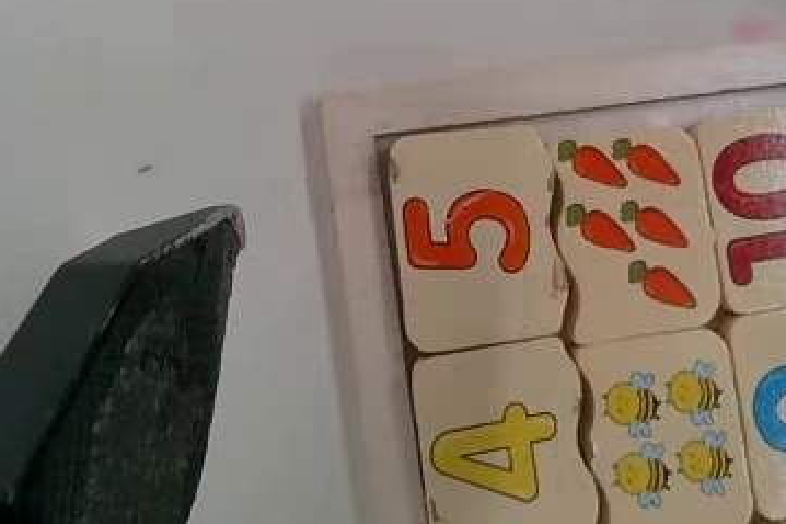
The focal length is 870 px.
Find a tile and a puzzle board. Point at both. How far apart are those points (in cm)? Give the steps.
Tile: at (484, 279), depth ≈ 14.6 cm
Puzzle board: at (607, 395), depth ≈ 14.6 cm
Gap across the image ≈ 2.9 cm
Depth gap = 14.6 - 14.6 = 0.0 cm
Distance = √(gap across the image² + depth gap²) = √(2.9² + 0.0²) = 2.9 cm
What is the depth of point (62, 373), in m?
0.06
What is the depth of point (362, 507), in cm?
14.1
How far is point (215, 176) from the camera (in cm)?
14.5
